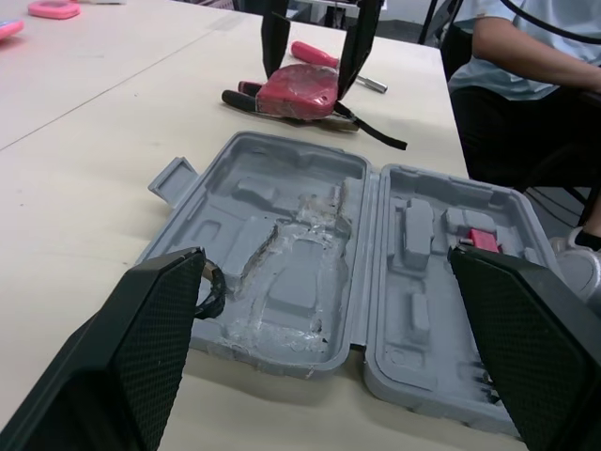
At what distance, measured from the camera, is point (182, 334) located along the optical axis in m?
0.09

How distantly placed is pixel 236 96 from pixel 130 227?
22.0 centimetres

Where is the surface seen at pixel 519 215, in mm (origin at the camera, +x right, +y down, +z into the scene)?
(177, -9, 290)

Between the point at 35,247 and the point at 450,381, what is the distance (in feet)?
0.83

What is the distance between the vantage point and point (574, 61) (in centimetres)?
81.4

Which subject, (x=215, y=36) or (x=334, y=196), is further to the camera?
(x=215, y=36)

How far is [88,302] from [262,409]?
114mm

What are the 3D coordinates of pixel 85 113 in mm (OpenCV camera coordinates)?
(-211, -115, 372)

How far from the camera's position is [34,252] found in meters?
0.23

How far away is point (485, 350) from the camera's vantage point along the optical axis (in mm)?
85

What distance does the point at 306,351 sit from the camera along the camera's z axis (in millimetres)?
187

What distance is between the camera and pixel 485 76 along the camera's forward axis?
1.00 m

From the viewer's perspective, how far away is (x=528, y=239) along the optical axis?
268 mm

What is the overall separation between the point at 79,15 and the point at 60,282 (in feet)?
2.00

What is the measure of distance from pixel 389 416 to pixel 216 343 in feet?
0.29

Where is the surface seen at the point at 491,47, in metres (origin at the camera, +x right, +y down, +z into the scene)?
(0.456, -0.418, 0.852)

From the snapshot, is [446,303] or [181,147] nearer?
[446,303]

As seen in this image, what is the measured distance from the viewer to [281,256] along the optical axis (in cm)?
23.6

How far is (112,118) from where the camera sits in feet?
1.21

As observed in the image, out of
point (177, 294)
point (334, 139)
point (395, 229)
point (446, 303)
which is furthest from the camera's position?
point (334, 139)

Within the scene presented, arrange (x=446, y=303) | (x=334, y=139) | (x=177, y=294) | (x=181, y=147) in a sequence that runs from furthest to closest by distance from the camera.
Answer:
(x=334, y=139)
(x=181, y=147)
(x=446, y=303)
(x=177, y=294)

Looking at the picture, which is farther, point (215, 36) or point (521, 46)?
point (521, 46)
